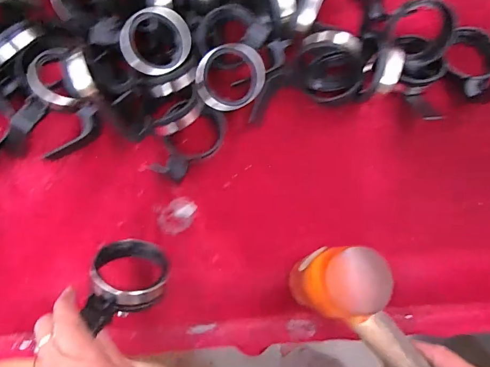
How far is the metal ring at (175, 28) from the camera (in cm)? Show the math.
Endpoints: (119, 41), (191, 41)
Real span ≈ 8.0 cm
Apparent span = 191 - 119 = 72 px
Focal length ≈ 380 px
Distance from the camera = focal length * real span / apparent span = 380 * 8.0 / 72 = 42.2 cm
